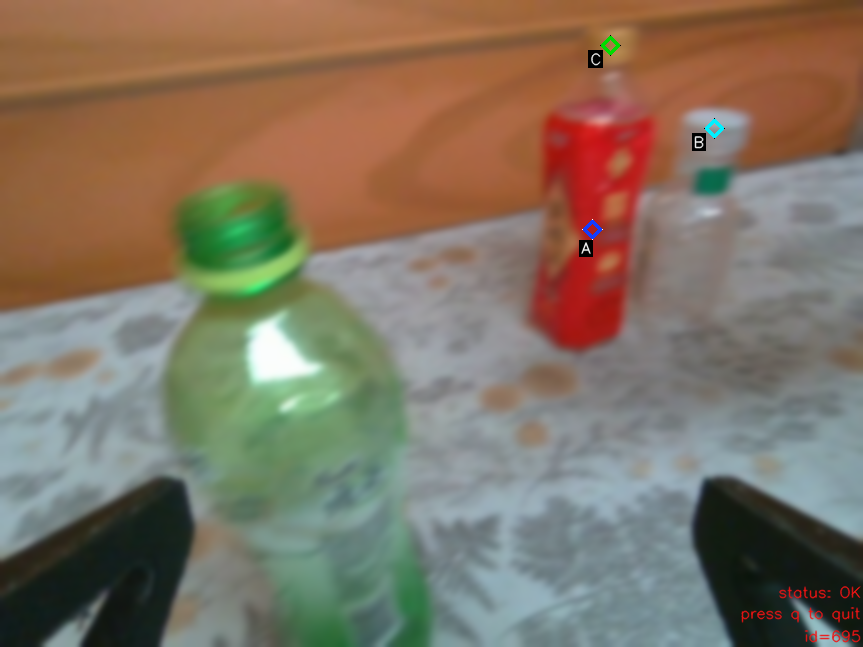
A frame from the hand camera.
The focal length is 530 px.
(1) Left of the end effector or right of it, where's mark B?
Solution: right
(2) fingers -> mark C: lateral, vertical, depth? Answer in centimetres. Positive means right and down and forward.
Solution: 9.7, -8.2, 26.6
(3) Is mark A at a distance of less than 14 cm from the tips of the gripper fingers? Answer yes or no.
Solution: No
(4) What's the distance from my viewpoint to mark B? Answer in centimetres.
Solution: 33.1
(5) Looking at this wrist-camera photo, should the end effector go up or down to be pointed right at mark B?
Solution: up
